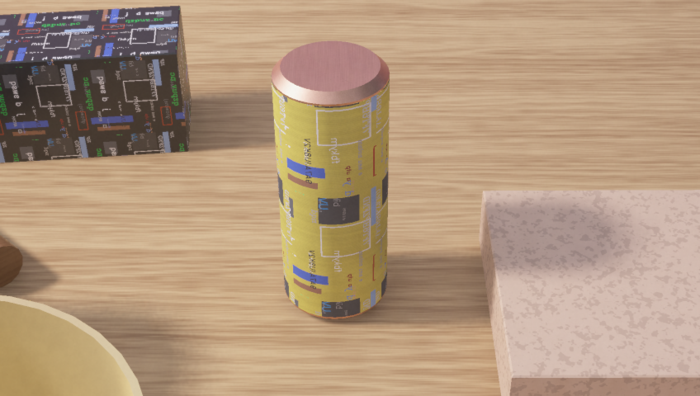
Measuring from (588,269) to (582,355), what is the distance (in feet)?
0.195

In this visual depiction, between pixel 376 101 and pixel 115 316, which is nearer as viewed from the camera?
pixel 376 101

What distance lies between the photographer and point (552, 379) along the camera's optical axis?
0.461 metres

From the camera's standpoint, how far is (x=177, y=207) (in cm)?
61.4

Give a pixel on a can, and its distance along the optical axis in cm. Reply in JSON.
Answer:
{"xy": [333, 176], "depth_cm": 48.0}

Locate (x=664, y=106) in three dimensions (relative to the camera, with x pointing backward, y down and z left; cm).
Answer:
(-69.5, -5.9, -20.5)

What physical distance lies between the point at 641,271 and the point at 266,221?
209 mm

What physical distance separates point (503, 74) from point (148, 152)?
0.247 metres

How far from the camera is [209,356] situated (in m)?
0.519

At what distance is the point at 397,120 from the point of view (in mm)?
685

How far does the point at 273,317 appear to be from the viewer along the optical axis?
0.540 metres

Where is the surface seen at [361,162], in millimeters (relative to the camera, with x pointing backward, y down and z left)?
(-480, -16, -5)

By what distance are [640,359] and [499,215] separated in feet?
0.375

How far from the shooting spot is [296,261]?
20.47 inches

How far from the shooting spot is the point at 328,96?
0.458m

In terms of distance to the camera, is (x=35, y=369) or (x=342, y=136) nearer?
(x=35, y=369)

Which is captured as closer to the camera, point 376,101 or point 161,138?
point 376,101

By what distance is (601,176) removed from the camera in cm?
63.4
